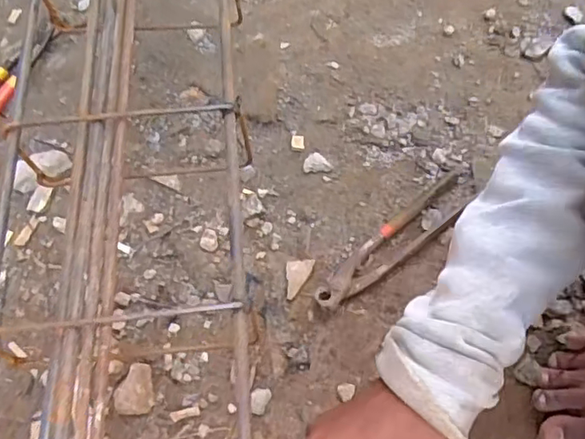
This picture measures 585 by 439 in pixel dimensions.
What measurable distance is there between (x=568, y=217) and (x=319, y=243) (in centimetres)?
32.3

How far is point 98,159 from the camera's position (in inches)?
18.44

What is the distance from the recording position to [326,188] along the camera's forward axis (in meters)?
0.64

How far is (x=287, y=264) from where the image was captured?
1.984 ft

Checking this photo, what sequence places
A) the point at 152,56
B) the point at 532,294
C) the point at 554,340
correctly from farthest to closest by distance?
the point at 152,56, the point at 554,340, the point at 532,294

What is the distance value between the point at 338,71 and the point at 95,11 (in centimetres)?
28.3

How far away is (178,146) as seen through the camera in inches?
27.14

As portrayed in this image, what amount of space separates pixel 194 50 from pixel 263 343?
1.242ft

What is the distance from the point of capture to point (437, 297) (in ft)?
1.12

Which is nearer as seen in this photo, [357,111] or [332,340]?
[332,340]

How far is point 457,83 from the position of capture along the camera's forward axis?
26.46 inches

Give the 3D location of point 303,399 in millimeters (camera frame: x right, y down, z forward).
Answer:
(11, 172, 551)

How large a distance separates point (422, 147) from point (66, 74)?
1.487 feet

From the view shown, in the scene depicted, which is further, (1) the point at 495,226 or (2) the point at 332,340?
(2) the point at 332,340

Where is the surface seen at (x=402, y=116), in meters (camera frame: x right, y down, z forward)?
(0.128, -0.120, 0.663)

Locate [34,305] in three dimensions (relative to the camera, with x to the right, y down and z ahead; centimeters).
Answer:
(-27.5, 9.2, 63.0)

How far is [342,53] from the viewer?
0.70 metres

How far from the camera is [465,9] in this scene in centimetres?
72.3

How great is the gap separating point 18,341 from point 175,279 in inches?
6.74

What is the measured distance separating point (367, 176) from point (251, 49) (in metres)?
0.22

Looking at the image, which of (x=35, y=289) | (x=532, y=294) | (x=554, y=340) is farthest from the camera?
(x=35, y=289)

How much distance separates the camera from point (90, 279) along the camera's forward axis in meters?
0.42
